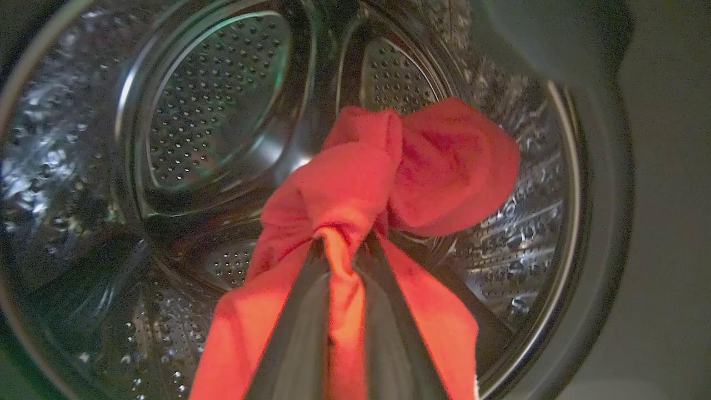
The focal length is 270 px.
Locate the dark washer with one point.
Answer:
(216, 105)

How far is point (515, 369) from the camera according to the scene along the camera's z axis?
0.173 meters

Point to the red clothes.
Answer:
[444,161]
